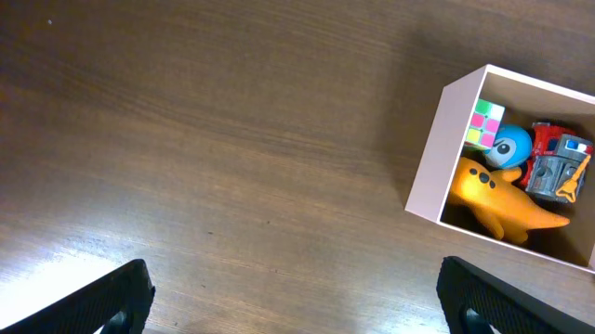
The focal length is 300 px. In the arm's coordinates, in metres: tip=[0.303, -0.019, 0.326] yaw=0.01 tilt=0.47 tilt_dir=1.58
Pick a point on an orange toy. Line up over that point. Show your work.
Orange toy: pixel (507, 212)
Spot straight below the gripper: (297, 195)
Offset right in the image ≈ 0.256 m
Offset up in the image ≈ -0.015 m
Image right, in the arm's axes = (cos(yaw), sin(yaw)) = (cos(0.01), sin(0.01)) = (1.000, 0.010)
Image up, in the arm's axes = (-sin(yaw), cos(yaw)) = (-0.010, 1.000)
Move = offset right · image right + offset up · image up = 0.256 · (1.000, 0.010) + (-0.015) · (-0.010, 1.000) = (0.256, -0.012) m
Goal = tip + move = (0.303, -0.019) + (0.256, -0.012) = (0.559, -0.031) m
Distance to move = √(0.256² + (-0.012)²) = 0.256 m
Already lined up (within 0.02 m)? 0.256 ≥ 0.02, so no
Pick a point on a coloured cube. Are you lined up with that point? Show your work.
Coloured cube: pixel (488, 112)
Spot straight below the gripper: (297, 195)
Offset right in the image ≈ 0.237 m
Offset up in the image ≈ 0.110 m
Image right, in the arm's axes = (cos(yaw), sin(yaw)) = (cos(0.01), sin(0.01)) = (1.000, 0.010)
Image up, in the arm's axes = (-sin(yaw), cos(yaw)) = (-0.010, 1.000)
Move = offset right · image right + offset up · image up = 0.237 · (1.000, 0.010) + 0.110 · (-0.010, 1.000) = (0.236, 0.112) m
Goal = tip + move = (0.303, -0.019) + (0.236, 0.112) = (0.539, 0.093) m
Distance to move = √(0.236² + 0.112²) = 0.261 m
Lined up (within 0.02 m)? 0.261 ≥ 0.02, so no
